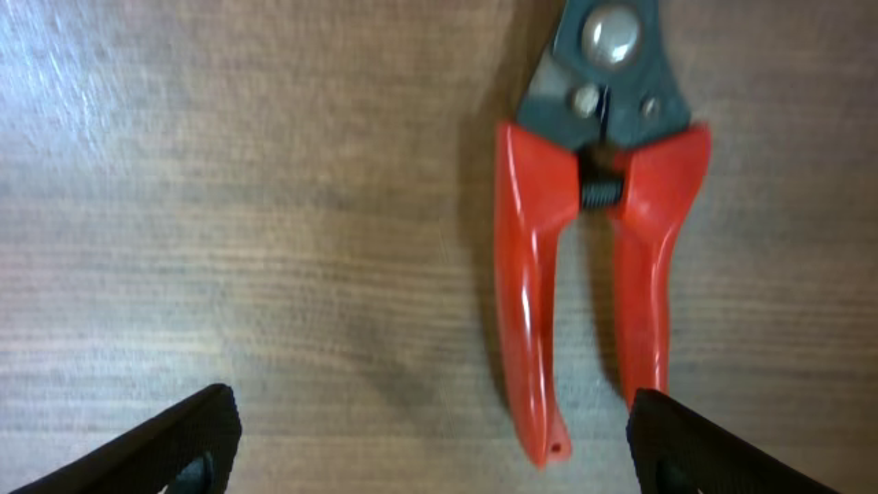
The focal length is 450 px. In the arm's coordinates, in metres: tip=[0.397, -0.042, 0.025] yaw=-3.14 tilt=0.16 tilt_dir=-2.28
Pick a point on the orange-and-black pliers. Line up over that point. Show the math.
Orange-and-black pliers: at (601, 98)
Where the gripper would land: (421, 327)
Offset right in the picture ≈ 0.040 m
Offset up in the picture ≈ 0.064 m
Picture right, in the arm's axes = (cos(yaw), sin(yaw)) = (cos(-3.14), sin(-3.14)) = (-1.000, -0.002)
Picture up, in the arm's axes = (-sin(yaw), cos(yaw)) = (0.002, -1.000)
Move = offset right · picture right + offset up · picture up = 0.040 · (-1.000, -0.002) + 0.064 · (0.002, -1.000) = (-0.040, -0.064) m
Goal = tip + move = (0.397, -0.042) + (-0.040, -0.064) = (0.357, -0.106) m
Distance to move = √((-0.040)² + (-0.064)²) = 0.075 m
Already lined up (within 0.02 m)? 0.075 ≥ 0.02, so no
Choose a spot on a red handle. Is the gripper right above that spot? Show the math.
Red handle: at (666, 166)
Where the gripper would land: (421, 327)
Offset right in the picture ≈ 0.057 m
Offset up in the picture ≈ 0.048 m
Picture right, in the arm's axes = (cos(yaw), sin(yaw)) = (cos(-3.14), sin(-3.14)) = (-1.000, -0.002)
Picture up, in the arm's axes = (-sin(yaw), cos(yaw)) = (0.002, -1.000)
Move = offset right · picture right + offset up · picture up = 0.057 · (-1.000, -0.002) + 0.048 · (0.002, -1.000) = (-0.057, -0.048) m
Goal = tip + move = (0.397, -0.042) + (-0.057, -0.048) = (0.340, -0.090) m
Distance to move = √((-0.057)² + (-0.048)²) = 0.075 m
Lined up (within 0.02 m)? 0.075 ≥ 0.02, so no
